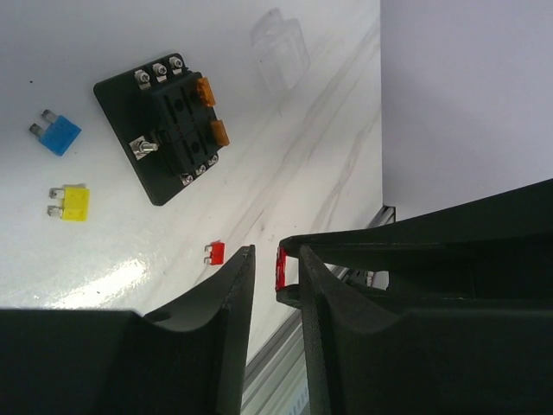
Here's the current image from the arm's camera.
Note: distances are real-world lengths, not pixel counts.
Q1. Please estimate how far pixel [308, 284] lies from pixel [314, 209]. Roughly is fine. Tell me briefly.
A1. The Euclidean distance from pixel [308, 284] to pixel [314, 209] measures 14 inches.

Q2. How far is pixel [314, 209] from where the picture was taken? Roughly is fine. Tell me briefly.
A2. The range from the camera to pixel [314, 209] is 17 inches.

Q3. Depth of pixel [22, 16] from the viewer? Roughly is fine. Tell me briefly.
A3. From the lens, pixel [22, 16] is about 6 inches away.

